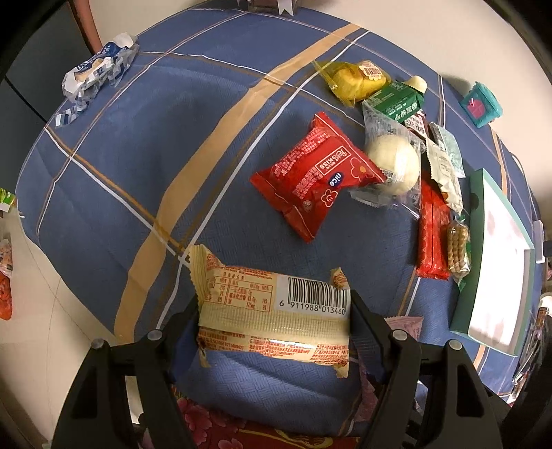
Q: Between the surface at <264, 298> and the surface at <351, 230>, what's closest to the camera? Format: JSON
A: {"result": "surface at <264, 298>"}
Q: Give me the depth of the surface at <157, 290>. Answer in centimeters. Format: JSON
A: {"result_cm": 14.9}
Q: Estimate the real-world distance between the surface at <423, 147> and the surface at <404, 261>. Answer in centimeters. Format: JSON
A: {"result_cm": 11.4}
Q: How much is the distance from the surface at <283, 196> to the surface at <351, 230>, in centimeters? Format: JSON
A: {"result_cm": 6.5}
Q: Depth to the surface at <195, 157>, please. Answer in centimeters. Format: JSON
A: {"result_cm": 17.4}
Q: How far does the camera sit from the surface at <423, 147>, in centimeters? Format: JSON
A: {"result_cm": 15.8}
